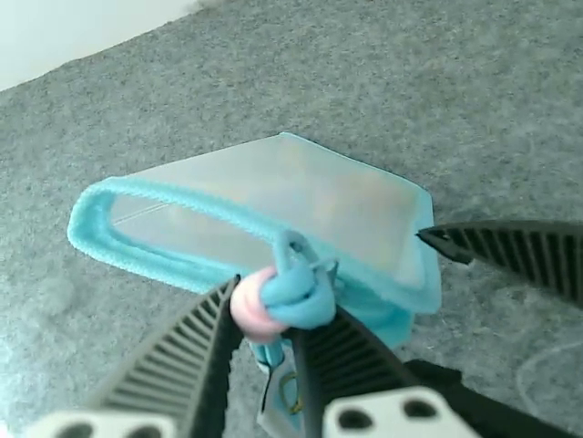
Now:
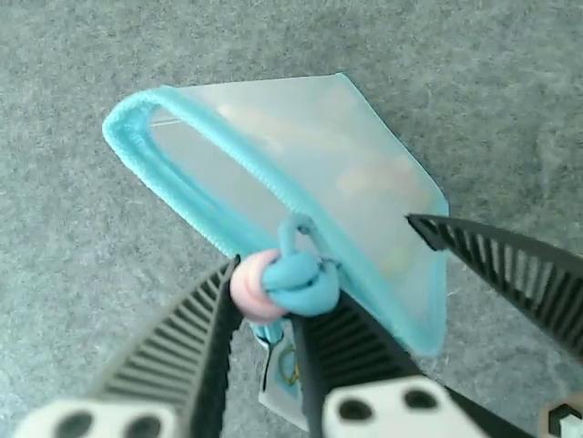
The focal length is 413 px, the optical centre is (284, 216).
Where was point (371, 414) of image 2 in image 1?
on the gripper
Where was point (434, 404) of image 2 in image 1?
on the gripper
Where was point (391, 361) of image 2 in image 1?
on the gripper
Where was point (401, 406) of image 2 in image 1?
on the gripper
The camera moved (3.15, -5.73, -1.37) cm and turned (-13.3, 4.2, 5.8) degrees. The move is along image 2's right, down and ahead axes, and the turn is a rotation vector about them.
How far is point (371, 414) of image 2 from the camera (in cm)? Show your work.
In image 1: it moves with the camera, so can't triangulate
Depth by eye ≈ 7.0 cm
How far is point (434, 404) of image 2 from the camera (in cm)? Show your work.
In image 1: it moves with the camera, so can't triangulate
Depth by eye ≈ 7.3 cm
